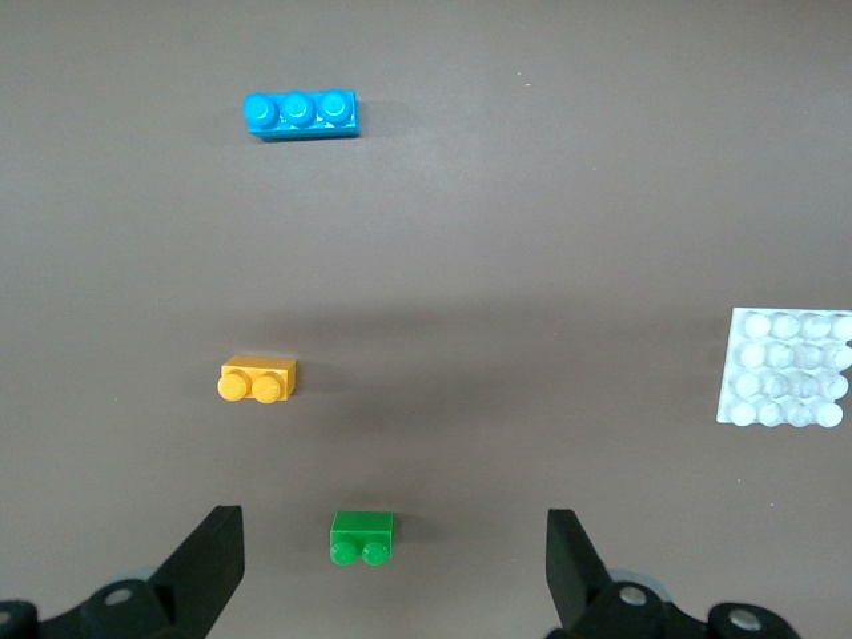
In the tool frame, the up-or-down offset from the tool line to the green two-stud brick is 18 centimetres down.
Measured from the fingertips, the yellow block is 34 centimetres away.
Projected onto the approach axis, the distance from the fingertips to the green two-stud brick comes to 35 centimetres.
